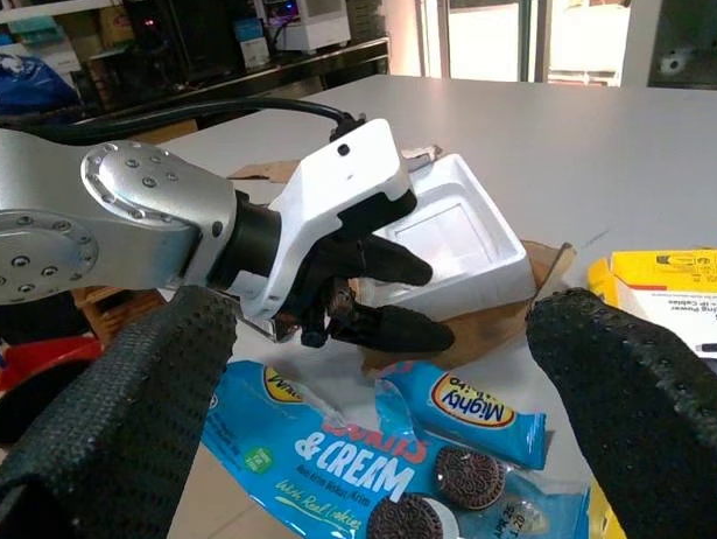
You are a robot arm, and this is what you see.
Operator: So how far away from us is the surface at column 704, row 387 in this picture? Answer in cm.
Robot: Roughly 6.3 centimetres from the viewpoint.
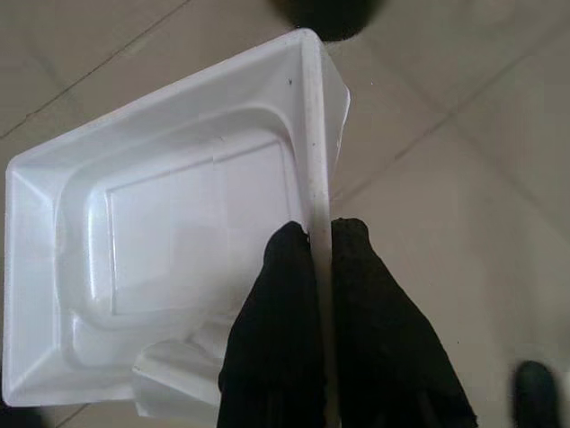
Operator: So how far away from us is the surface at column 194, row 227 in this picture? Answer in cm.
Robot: Roughly 16.5 centimetres from the viewpoint.
